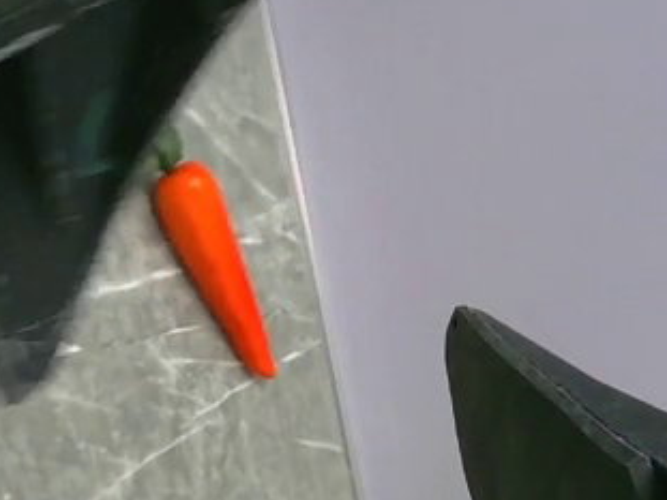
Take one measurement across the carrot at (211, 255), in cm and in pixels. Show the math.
Real span ≈ 4.0 cm
Edges: (184, 266), (238, 245)
Span in the image = √((238 − 184)² + (266 − 245)²) = 58 px
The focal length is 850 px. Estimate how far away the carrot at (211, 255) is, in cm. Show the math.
Depth = focal length × real span ÷ span in the image = 850 × 4.0 ÷ 58 = 58.6 cm
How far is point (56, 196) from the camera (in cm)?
15.3
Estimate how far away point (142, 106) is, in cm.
16.0
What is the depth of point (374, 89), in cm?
73.5
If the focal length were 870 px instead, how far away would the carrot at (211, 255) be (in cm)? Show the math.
Depth = focal length × real span ÷ span in the image = 870 × 4.0 ÷ 58 = 60.0 cm
